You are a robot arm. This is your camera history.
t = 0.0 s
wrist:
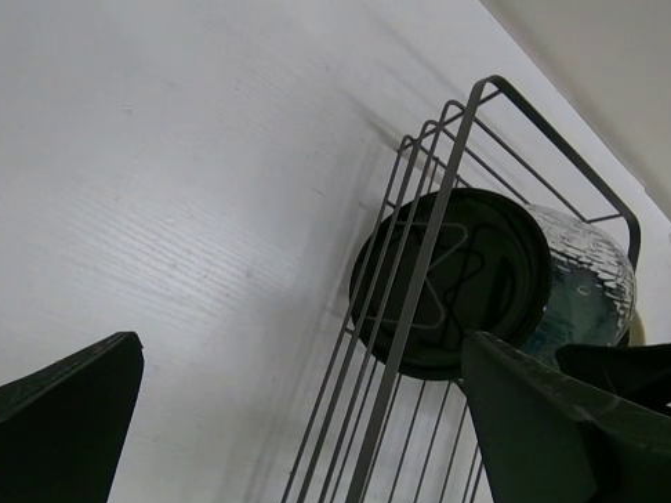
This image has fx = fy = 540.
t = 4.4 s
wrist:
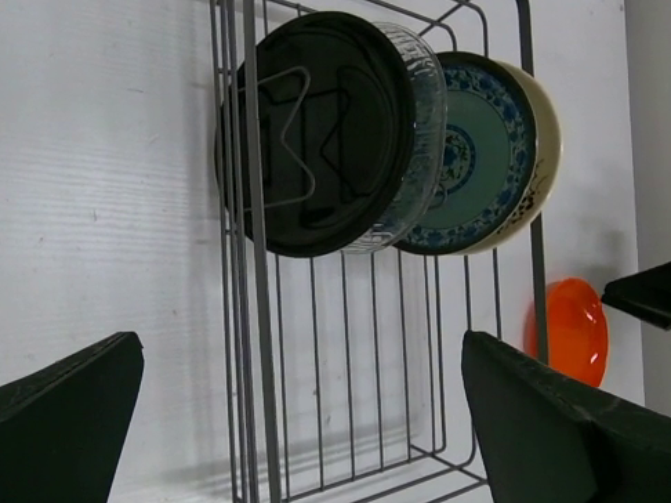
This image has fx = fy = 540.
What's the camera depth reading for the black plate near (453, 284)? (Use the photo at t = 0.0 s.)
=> about 38.8 cm
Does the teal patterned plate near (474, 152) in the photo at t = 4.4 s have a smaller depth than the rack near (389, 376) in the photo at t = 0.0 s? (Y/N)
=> N
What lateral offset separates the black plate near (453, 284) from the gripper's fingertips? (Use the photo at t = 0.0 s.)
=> 10.3 cm right
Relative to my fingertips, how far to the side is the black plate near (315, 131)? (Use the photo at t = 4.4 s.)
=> 0.5 cm right
